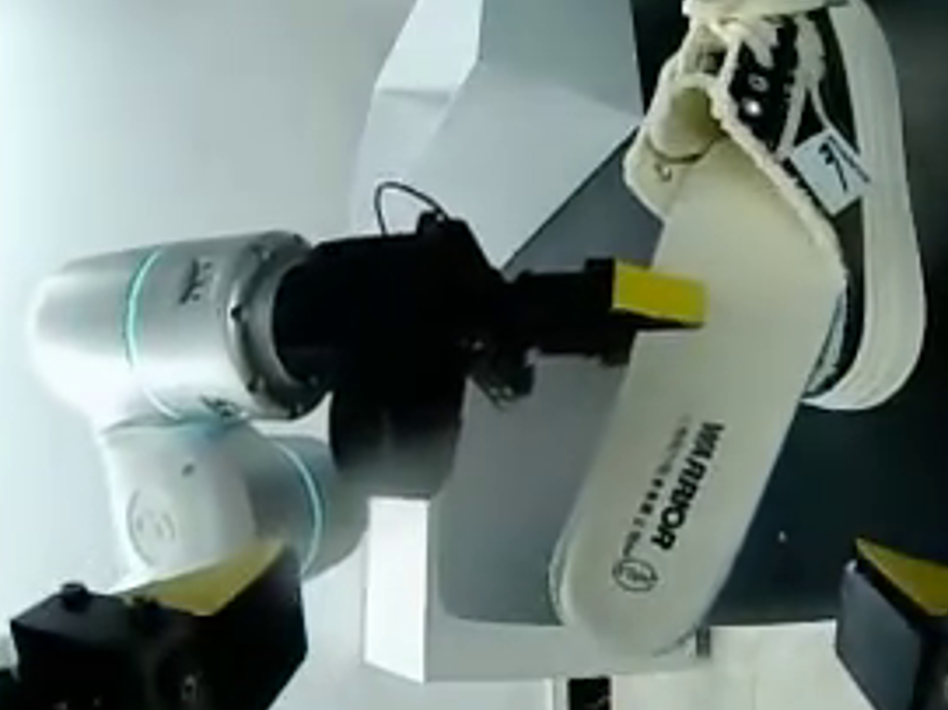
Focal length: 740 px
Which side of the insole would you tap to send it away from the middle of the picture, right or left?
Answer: left
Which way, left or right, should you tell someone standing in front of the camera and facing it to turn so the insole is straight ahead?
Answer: left
